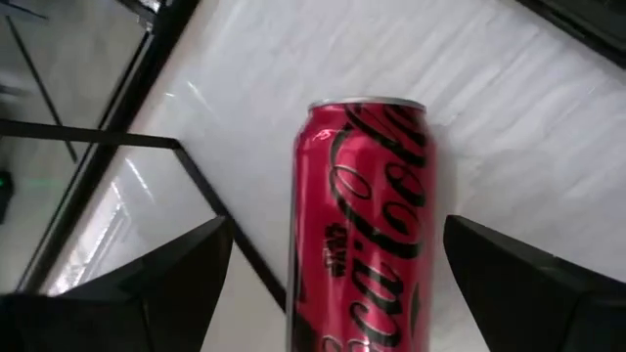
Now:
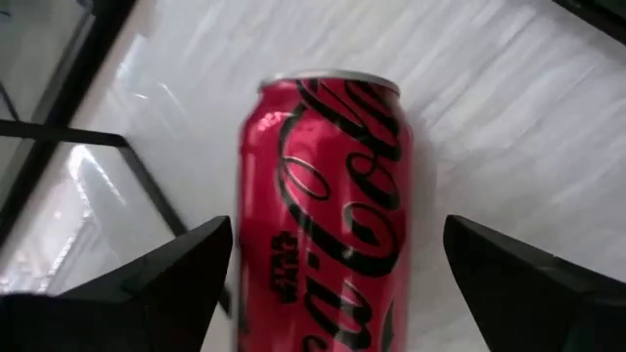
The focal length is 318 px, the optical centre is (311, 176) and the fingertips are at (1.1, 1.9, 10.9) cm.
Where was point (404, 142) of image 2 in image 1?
[429, 152]
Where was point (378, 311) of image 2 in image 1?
[408, 285]
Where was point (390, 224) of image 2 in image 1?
[418, 218]
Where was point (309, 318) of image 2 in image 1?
[355, 289]
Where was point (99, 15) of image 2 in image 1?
[158, 33]
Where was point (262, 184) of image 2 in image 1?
[316, 186]
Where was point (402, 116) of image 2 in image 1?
[427, 130]
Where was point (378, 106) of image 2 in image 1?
[408, 124]
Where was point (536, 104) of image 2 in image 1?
[544, 117]
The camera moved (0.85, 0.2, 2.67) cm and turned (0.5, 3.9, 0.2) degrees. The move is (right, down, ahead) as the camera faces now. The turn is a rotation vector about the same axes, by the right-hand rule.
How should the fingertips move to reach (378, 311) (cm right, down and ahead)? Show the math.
Same point in image 1: (408, 285)
Lens distortion: small
With the camera's turn undone = (408, 285) rotated by (-0.5, -3.9, -0.2) degrees = (385, 286)
Shift in y = 286 − 311 = -25 px
Pixels from centre = 286 − 176 = 110 px
Depth = (focal length × move down − pixels from centre × move ahead) ÷ shift = (318 × 0.2 − 110 × 2.67) ÷ (-25) = (63.6 − 293.7) ÷ (-25) = -230.1 ÷ (-25) = 9.2 cm
Right of the camera = (x − centre x) × depth ÷ focal length = (378 − 311) × 9.2 ÷ 318 = 1.9 cm
Down from the camera = (y − centre y) × depth ÷ focal length = (311 − 176) × 9.2 ÷ 318 = 3.9 cm
Offset = (right, down, depth) − fingertips = (1.9, 3.9, 9.2) − (1.1, 1.9, 10.9) = (0.8, 2.0, -1.7) cm
Between the fingers? maybe
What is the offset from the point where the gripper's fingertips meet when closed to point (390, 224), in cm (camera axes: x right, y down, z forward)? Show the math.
Same point in image 1: (418, 218)
Lens distortion: small
With the camera's turn undone = (418, 218) rotated by (-0.5, -3.9, -0.2) degrees = (395, 220)
Shift in x = 395 − 390 = 5 px, too small to triangulate
Depth ≈ 9.8 cm
Right of the camera = (x − centre x) × depth ÷ focal length = (390 − 311) × 9.8 ÷ 318 = 2.4 cm
Down from the camera = (y − centre y) × depth ÷ focal length = (224 − 176) × 9.8 ÷ 318 = 1.5 cm
Offset = (right, down, depth) − fingertips = (2.4, 1.5, 9.8) − (1.1, 1.9, 10.9) = (1.3, -0.4, -1.1) cm
Between the fingers? yes
